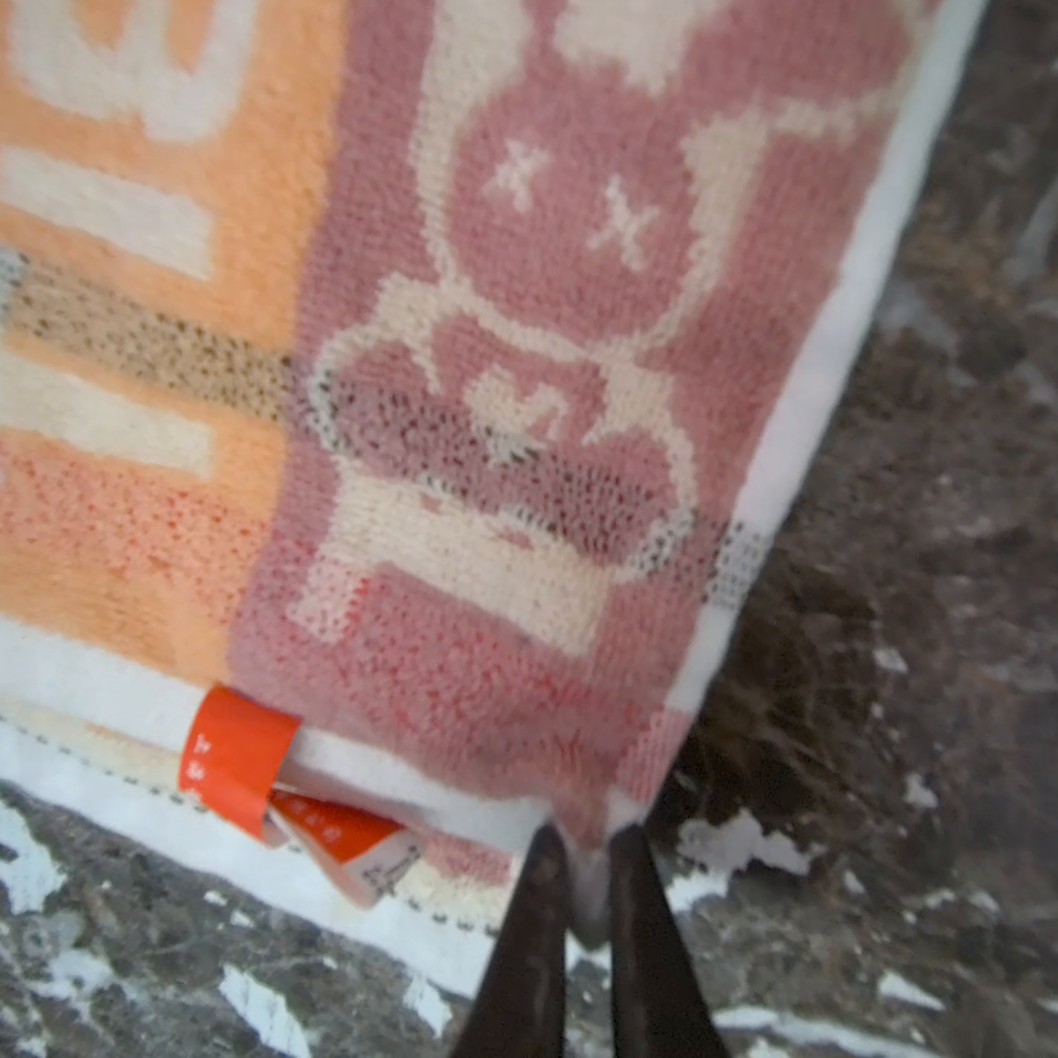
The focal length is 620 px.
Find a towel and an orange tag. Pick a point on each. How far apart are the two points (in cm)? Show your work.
Towel: pixel (285, 317), depth: about 8.3 cm
Orange tag: pixel (242, 737), depth: about 9.3 cm
Difference across the image: about 5.7 cm
Depth difference = 9.3 - 8.3 = 1.0 cm
Straight-line distance = sqrt(difference across the image^2 + depth difference^2) = sqrt(5.7^2 + 1.0^2) = 5.8 cm
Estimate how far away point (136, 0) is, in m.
0.078
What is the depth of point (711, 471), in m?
0.082
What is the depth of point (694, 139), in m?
0.072
